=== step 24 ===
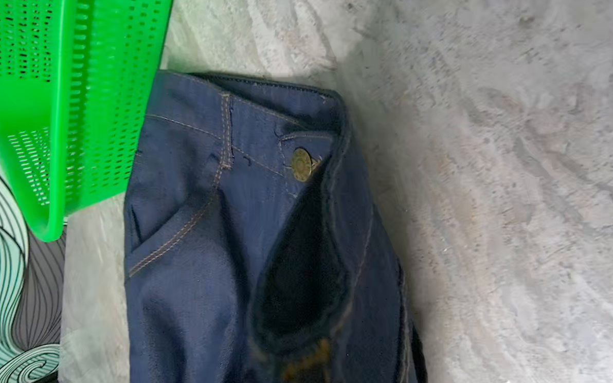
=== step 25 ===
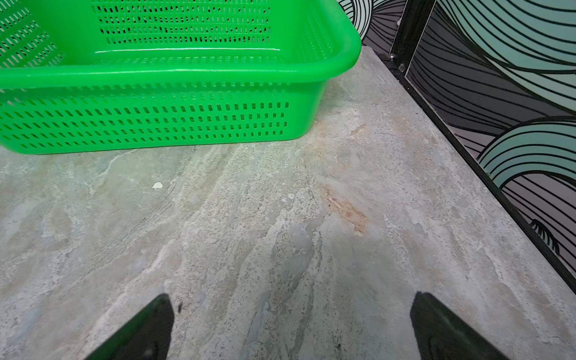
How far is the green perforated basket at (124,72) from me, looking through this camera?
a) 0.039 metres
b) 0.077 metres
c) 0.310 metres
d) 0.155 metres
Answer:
d
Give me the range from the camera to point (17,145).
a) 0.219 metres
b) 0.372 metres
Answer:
a
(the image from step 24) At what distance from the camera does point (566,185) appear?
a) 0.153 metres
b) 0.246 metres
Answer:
a
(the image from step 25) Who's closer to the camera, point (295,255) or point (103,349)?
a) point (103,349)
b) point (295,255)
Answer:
a
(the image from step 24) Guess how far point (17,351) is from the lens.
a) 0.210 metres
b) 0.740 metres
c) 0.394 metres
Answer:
b
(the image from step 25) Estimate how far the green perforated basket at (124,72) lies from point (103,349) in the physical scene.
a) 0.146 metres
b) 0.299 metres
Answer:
a
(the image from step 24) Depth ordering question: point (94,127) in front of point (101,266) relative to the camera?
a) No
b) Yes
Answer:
b
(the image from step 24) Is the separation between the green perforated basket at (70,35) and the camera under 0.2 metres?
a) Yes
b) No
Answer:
b
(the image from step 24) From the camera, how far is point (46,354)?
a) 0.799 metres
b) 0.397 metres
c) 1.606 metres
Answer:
a
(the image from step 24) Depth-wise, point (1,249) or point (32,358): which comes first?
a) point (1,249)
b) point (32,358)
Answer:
a
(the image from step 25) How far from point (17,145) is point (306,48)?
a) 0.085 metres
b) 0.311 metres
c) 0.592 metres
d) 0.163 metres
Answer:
b
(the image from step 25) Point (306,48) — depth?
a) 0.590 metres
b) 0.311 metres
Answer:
b
